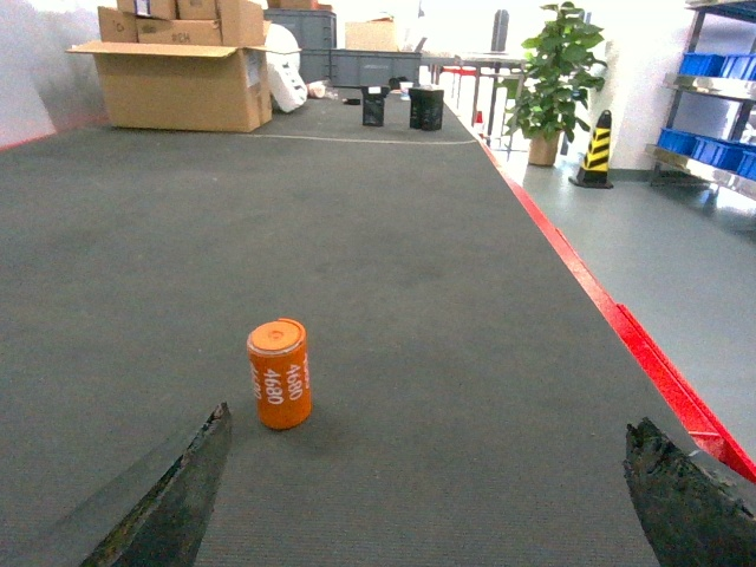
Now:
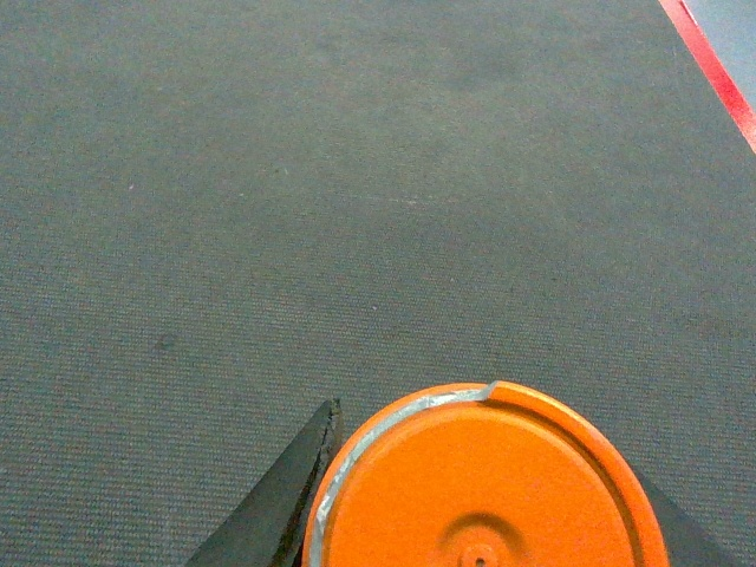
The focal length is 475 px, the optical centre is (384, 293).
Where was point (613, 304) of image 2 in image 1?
[497, 395]
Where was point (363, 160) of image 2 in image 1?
[341, 328]
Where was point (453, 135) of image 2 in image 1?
[399, 312]
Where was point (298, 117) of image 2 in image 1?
[302, 308]
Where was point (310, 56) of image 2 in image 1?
[310, 276]
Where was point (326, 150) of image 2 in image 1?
[319, 325]
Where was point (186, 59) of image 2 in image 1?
[234, 282]
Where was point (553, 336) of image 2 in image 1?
[457, 413]
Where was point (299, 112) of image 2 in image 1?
[302, 306]
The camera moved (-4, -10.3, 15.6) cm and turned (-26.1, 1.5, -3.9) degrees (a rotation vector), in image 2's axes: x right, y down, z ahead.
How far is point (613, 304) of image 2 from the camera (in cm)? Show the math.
In image 1: (497, 395)
Lens distortion: small
Corrected for the turn = (497, 395) rotated by (26.1, -1.5, 3.9) degrees = (484, 182)
Parallax in x = 484 − 613 = -129 px
Pixels from centre = 484 − 384 = 100 px
Depth = (focal length × move right − pixels from centre × move ahead) ÷ parallax = (475 × (-4) − 100 × 15.6) ÷ (-129) = (-1900 − 1560) ÷ (-129) = -3460 ÷ (-129) = 26.8 cm
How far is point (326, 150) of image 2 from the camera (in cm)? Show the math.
In image 1: (319, 325)
Lens distortion: small
Corrected for the turn = (319, 325) rotated by (26.1, -1.5, 3.9) degrees = (306, 93)
Parallax in y = 93 − 150 = -57 px
Pixels from centre = 93 − 293 = -200 px
Depth = (focal length × move down − pixels from centre × move ahead) ÷ parallax = (475 × (-10.3) − (-200) × 15.6) ÷ (-57) = (-4892.5 − (-3120)) ÷ (-57) = -1772.5 ÷ (-57) = 31.1 cm
